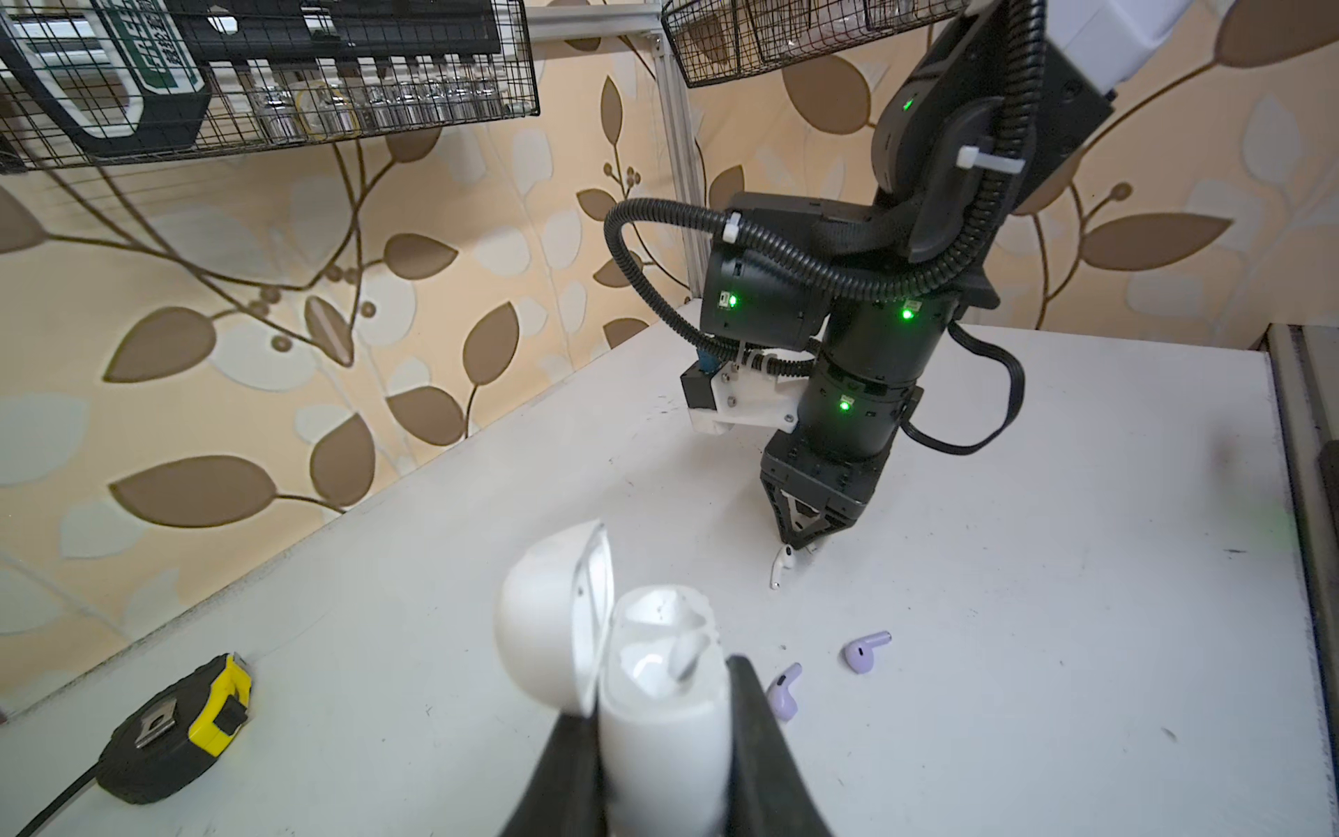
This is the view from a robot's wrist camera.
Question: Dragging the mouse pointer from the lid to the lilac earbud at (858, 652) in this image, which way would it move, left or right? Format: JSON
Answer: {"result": "right"}

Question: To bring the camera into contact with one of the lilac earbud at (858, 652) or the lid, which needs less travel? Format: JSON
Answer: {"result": "the lid"}

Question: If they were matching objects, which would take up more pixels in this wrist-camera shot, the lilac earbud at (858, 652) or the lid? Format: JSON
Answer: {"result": "the lid"}

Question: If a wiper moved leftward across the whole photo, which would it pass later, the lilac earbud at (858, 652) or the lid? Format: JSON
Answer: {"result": "the lid"}

